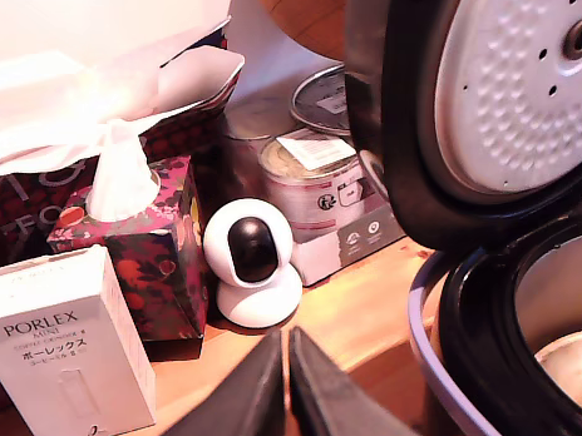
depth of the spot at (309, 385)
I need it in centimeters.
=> 10.2 cm from the camera.
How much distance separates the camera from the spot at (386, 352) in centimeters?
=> Depth: 35.8 cm.
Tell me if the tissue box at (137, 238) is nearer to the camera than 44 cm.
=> yes
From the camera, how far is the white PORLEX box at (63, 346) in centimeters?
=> Roughly 28.0 cm from the viewpoint.
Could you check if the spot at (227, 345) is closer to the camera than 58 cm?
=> yes
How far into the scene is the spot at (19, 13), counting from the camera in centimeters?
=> Its depth is about 42.4 cm.
